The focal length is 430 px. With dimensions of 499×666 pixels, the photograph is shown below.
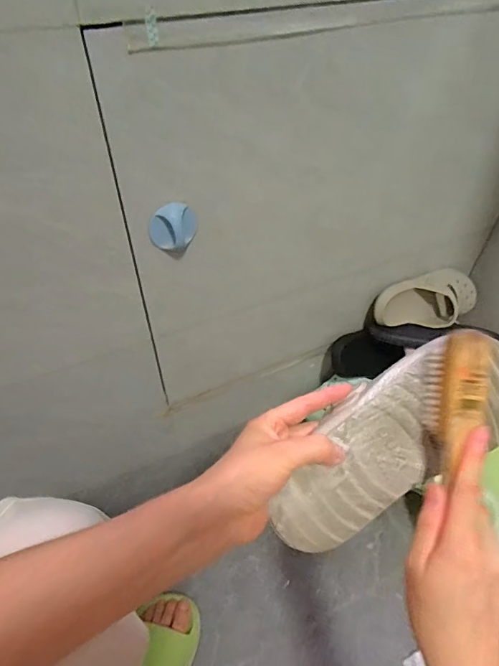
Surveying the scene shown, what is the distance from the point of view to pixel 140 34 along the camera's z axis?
1.248ft

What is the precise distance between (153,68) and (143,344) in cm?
36.8

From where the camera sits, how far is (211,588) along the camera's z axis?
2.376ft

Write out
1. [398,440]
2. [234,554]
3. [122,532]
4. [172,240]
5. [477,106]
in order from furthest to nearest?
[234,554], [477,106], [172,240], [398,440], [122,532]

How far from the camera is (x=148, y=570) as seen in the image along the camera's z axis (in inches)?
11.23

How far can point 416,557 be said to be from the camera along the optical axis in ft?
1.001

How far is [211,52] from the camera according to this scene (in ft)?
1.370

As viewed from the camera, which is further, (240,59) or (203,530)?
(240,59)

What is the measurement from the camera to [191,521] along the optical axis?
0.294 meters

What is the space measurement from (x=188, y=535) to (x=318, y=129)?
478mm

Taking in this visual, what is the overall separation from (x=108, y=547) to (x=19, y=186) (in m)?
0.336

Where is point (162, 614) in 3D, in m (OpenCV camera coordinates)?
(-0.139, 0.449, 0.685)

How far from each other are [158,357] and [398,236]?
47.5cm

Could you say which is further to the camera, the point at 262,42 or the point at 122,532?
the point at 262,42

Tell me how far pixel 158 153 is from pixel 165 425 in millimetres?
515

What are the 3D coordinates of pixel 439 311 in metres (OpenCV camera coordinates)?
(0.401, -0.046, 0.908)

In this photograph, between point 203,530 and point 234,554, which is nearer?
point 203,530

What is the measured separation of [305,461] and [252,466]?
0.128 ft

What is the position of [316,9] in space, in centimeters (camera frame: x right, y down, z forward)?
(6.8, -32.9, 43.7)

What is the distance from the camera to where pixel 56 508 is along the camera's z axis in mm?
384

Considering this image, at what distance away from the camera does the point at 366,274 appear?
80.3 centimetres

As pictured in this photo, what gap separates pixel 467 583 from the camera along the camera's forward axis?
279 mm

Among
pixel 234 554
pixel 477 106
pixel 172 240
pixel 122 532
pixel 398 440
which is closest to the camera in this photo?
pixel 122 532
